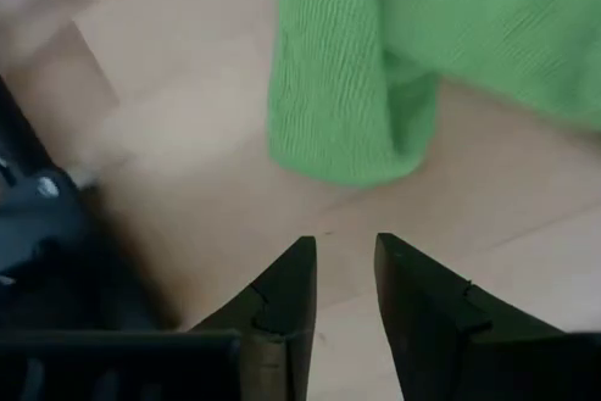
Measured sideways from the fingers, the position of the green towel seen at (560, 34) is 79 mm to the right.
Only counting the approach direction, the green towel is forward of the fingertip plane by 49 mm.
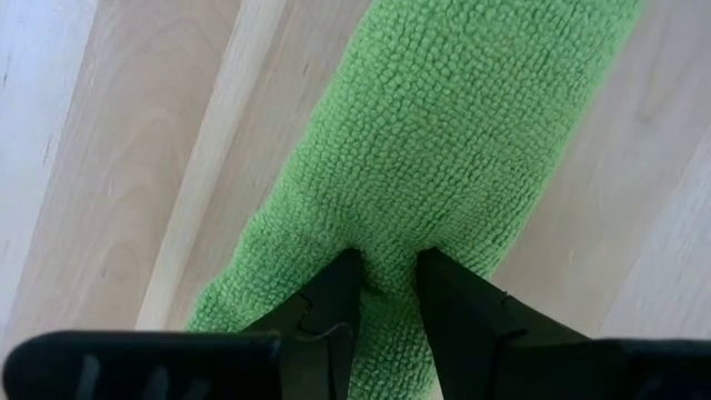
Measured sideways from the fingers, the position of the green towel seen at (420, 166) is 6 mm to the right.
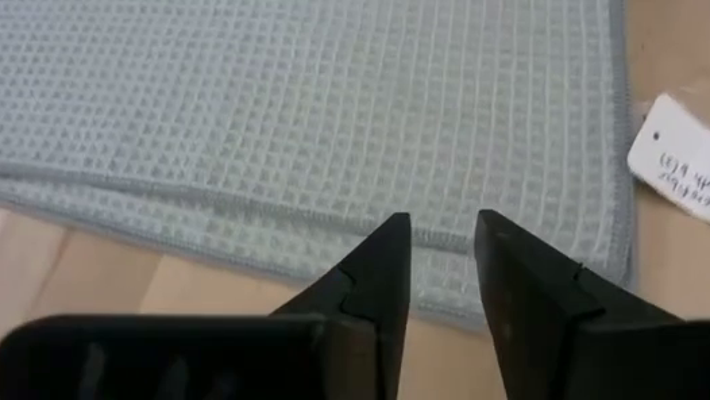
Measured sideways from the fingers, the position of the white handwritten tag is 106 mm to the right.
